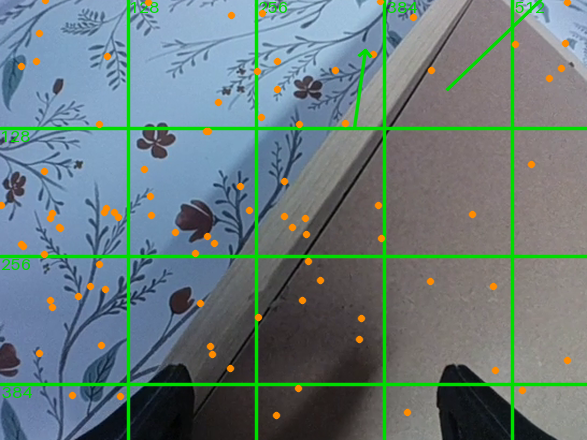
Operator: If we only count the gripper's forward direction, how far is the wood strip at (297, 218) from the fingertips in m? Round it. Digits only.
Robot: 0.05
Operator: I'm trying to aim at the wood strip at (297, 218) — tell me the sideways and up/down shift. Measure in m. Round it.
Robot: 0.01 left; 0.03 up
